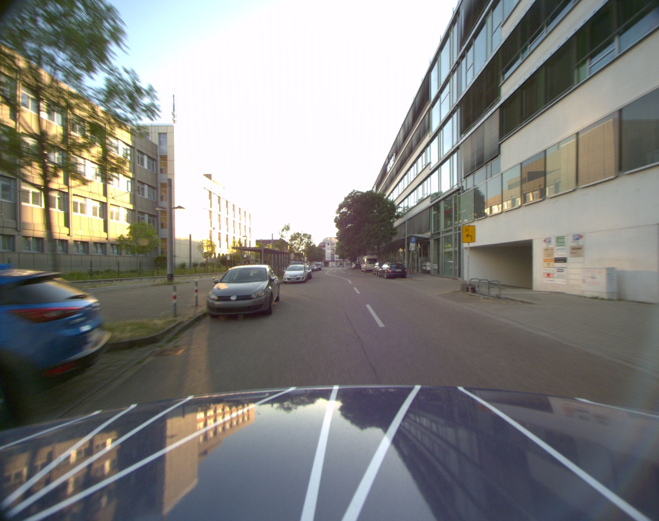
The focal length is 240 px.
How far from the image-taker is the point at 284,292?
45.2 feet

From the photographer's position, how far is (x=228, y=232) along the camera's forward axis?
6733 cm

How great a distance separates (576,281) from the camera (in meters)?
9.04

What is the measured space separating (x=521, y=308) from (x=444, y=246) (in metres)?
14.0

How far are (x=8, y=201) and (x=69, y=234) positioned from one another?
5.41m

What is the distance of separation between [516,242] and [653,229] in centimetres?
539

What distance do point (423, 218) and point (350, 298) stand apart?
18034 mm

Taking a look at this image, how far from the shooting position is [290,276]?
61.3 feet

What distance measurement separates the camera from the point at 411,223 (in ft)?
95.9

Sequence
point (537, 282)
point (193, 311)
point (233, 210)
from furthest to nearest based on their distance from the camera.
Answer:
point (233, 210), point (537, 282), point (193, 311)

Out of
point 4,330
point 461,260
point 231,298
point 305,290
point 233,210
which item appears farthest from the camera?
point 233,210

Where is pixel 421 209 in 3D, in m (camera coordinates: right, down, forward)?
(10.04, -5.56, 26.12)

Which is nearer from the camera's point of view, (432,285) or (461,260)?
(432,285)

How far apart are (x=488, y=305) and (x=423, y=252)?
20274 mm

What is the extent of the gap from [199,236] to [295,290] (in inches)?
1620

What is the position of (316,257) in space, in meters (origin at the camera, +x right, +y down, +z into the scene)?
(-3.65, -0.71, 70.04)

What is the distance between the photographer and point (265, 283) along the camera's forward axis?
819 cm

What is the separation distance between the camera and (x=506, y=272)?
56.6 feet

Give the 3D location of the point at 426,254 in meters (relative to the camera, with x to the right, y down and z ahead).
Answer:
(12.74, -0.73, 31.19)

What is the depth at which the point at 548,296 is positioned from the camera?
922 centimetres

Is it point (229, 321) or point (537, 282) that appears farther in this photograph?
point (537, 282)

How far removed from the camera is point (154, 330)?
5.59m

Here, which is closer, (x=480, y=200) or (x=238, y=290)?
(x=238, y=290)
